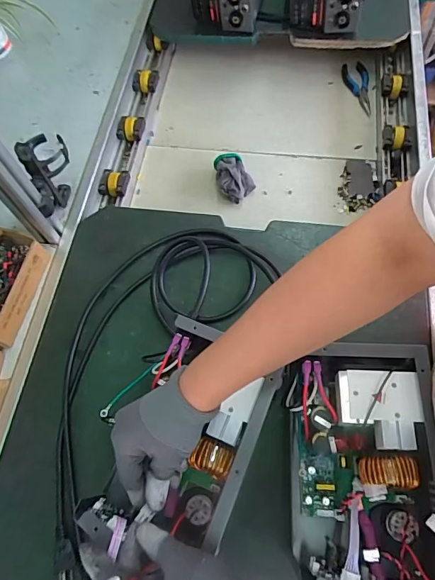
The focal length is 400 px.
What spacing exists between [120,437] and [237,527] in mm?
262

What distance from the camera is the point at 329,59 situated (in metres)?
0.95

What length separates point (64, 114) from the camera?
86.8 cm

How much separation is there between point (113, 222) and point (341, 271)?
501 millimetres

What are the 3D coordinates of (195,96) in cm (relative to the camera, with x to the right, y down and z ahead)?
(-5.1, -44.5, 92.9)

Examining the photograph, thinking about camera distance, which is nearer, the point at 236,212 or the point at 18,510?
the point at 18,510

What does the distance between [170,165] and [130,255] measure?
286 mm

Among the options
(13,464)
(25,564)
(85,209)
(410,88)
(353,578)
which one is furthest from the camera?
(410,88)

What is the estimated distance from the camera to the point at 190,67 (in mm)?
1006

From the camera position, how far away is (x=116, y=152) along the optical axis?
0.86m

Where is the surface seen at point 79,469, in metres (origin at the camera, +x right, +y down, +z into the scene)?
(-0.188, 0.245, 0.553)

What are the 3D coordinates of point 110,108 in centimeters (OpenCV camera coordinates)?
(-23.1, -39.2, 87.2)

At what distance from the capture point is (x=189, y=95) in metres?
0.93

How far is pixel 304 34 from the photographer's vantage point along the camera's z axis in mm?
885

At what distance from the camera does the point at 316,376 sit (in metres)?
0.45

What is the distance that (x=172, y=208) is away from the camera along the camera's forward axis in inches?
32.96

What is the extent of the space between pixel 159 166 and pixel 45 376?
0.49m

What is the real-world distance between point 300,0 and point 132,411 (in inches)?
35.20

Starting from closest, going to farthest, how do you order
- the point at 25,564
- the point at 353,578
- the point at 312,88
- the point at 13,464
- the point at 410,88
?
the point at 353,578 → the point at 25,564 → the point at 13,464 → the point at 410,88 → the point at 312,88

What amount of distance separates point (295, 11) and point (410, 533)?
96.8 cm

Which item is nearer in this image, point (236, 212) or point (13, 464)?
point (13, 464)

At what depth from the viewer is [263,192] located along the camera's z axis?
0.83 meters

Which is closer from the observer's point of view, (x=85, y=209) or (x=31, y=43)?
(x=85, y=209)
